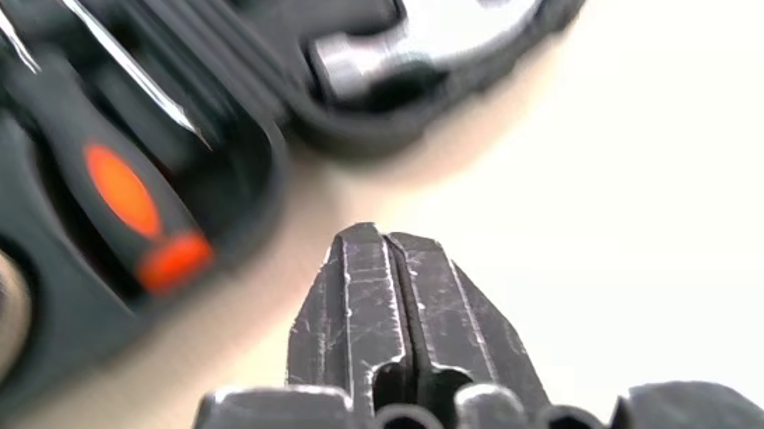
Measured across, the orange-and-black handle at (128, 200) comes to 23 millimetres.
